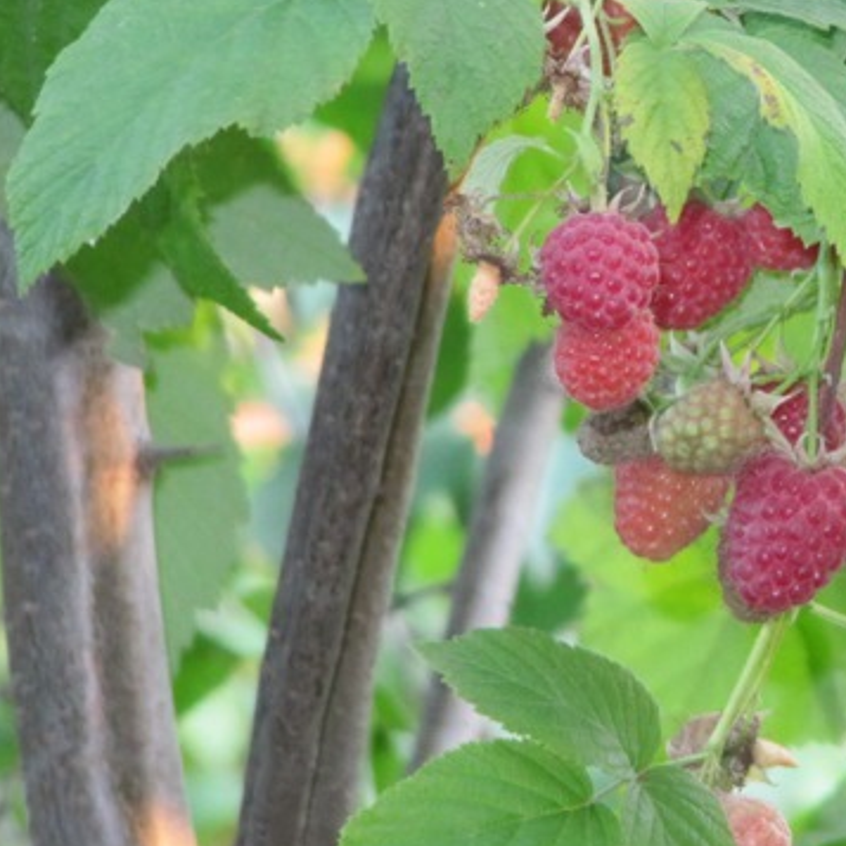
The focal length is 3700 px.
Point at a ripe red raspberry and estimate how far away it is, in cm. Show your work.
Pixel: (787, 534)
Endpoints: (733, 612), (835, 465)
Size in pixels = sqrt((835 - 733)^2 + (612 - 465)^2) = 179 px
Physical size: about 2.2 cm
Distance = focal length * physical size / size in pixels = 3700 * 2.2 / 179 = 45.5 cm
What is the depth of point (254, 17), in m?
0.420
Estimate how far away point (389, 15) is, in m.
0.412
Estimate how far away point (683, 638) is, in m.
0.661
